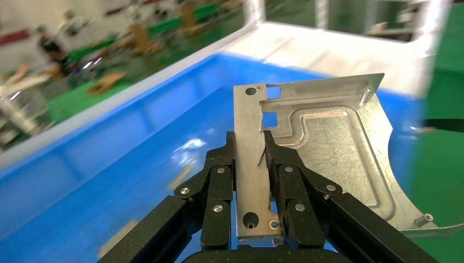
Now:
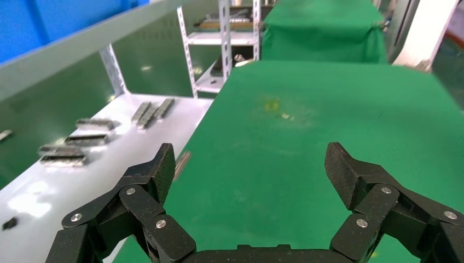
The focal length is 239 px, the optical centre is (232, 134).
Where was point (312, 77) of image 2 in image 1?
out of view
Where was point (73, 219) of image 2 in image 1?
on the gripper
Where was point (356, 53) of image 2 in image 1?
out of view
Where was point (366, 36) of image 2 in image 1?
out of view
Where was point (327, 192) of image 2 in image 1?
out of view
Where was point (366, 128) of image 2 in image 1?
out of view
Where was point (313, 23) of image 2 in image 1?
out of view
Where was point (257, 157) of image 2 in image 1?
out of view
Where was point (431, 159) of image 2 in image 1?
out of view
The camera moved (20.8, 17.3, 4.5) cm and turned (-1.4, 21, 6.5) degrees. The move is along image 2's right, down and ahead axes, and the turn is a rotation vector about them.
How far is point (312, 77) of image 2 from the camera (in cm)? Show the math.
In image 1: out of view, so can't triangulate
Estimated depth ≈ 74.7 cm
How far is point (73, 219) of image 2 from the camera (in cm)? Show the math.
In image 1: it moves with the camera, so can't triangulate
Estimated depth ≈ 9.2 cm
